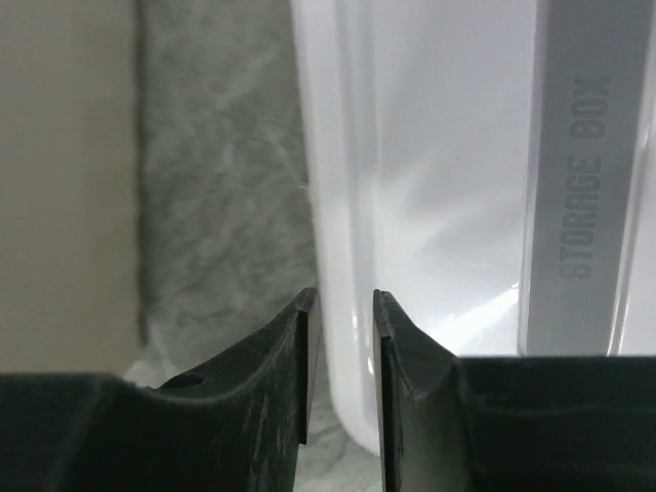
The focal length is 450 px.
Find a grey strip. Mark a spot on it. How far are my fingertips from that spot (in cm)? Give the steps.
Where the fingertips would meet: pixel (346, 300), depth: about 14.9 cm
Grey strip: pixel (596, 31), depth: about 14.8 cm
Ahead = object depth - fingertip depth = 14.8 - 14.9 = -0.1 cm
Right of the fingertips: about 8.4 cm
Down from the fingertips: about -9.0 cm
Distance = sqrt(ahead^2 + right^2 + down^2) = sqrt((-0.1)^2 + 8.4^2 + (-9.0)^2) = 12.3 cm
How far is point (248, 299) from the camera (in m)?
0.241
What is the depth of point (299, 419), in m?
0.117
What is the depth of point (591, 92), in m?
0.155
